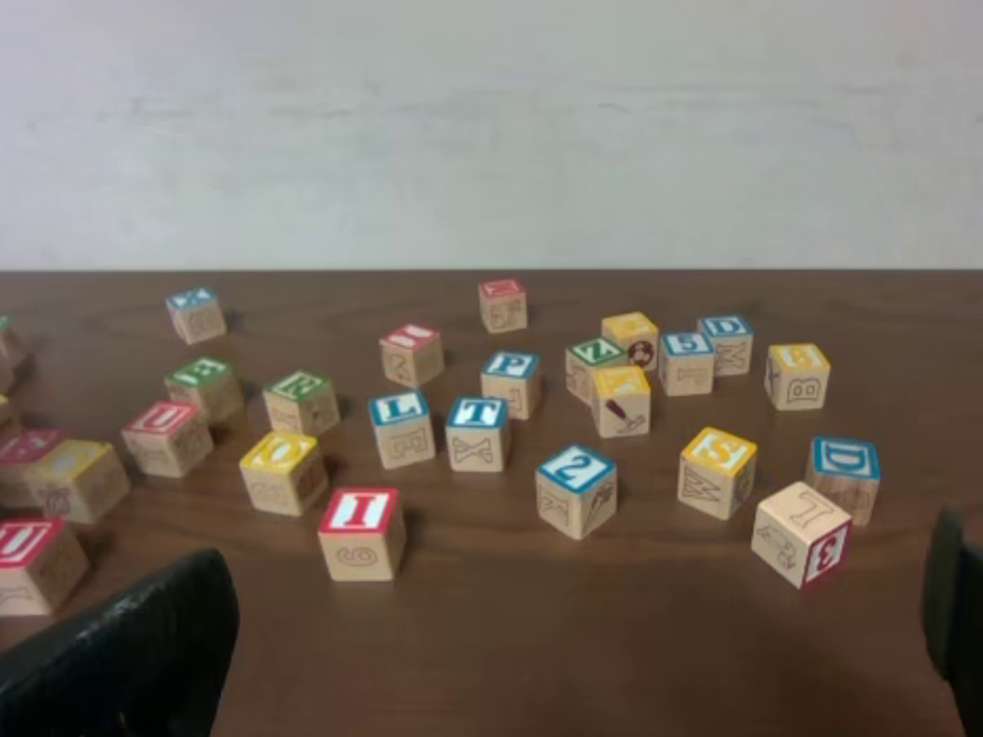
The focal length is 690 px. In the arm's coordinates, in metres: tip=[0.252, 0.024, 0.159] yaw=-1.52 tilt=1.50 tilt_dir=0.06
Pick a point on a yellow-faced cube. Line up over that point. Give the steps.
Yellow-faced cube: pixel (798, 365)
Going straight down, the gripper lands: below the picture
Error right in the picture ~ 0.128 m
Error up in the picture ~ 0.302 m
Picture right, in the arm's axes = (cos(yaw), sin(yaw)) = (cos(-1.52), sin(-1.52)) = (0.051, -0.999)
Picture up, in the arm's axes = (-sin(yaw), cos(yaw)) = (0.999, 0.051)
Move = error right * picture right + error up * picture up = 0.128 * (0.051, -0.999) + 0.302 * (0.999, 0.051) = (0.308, -0.112) m
Goal = tip + move = (0.252, 0.024) + (0.308, -0.112) = (0.560, -0.088) m
Distance to move = sqrt(0.308**2 + (-0.112)**2) = 0.328 m
Already lined up (within 0.02 m)? 0.328 >= 0.02, so no
